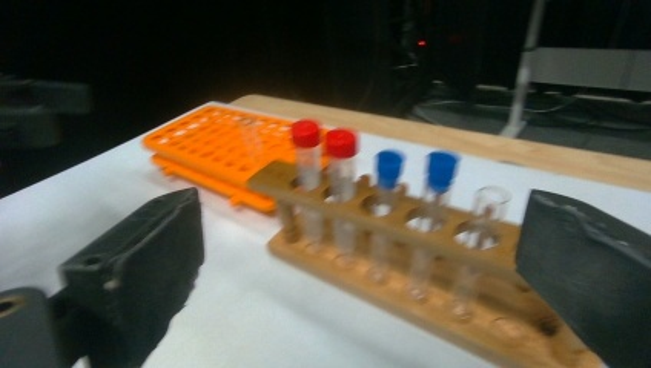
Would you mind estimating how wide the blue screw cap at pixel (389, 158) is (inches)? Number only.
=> 0.5
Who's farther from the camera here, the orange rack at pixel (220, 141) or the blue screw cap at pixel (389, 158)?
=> orange rack
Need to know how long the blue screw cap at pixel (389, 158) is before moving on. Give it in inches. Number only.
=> 0.9
